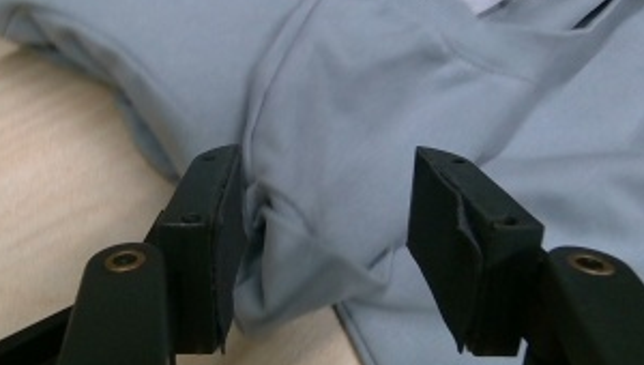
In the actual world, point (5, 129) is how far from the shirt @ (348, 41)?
It's about 11.3 cm.
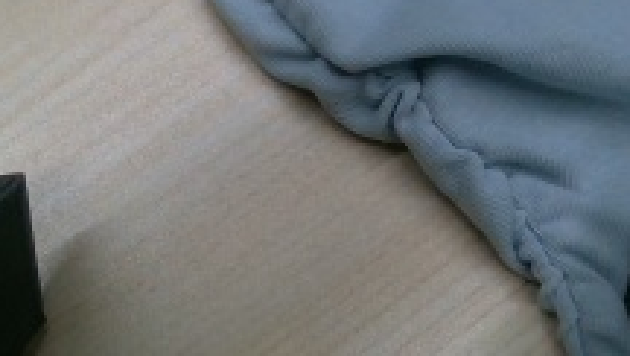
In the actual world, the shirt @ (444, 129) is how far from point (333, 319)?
It's about 3.3 cm.
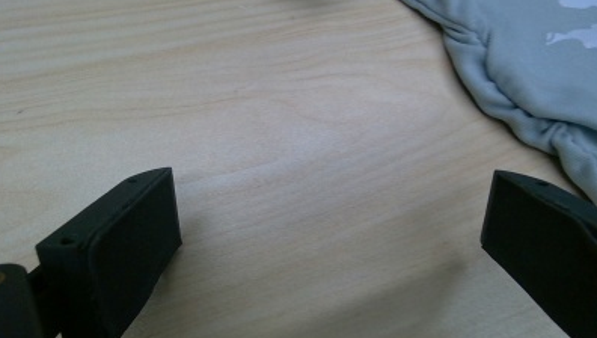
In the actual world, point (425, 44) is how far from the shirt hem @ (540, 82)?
It's about 4.7 cm.
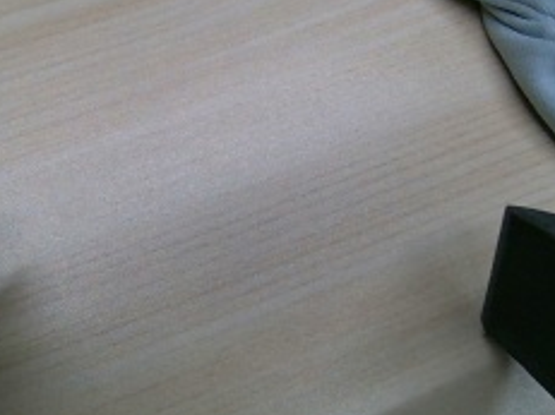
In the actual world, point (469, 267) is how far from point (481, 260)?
It's about 0.3 cm.
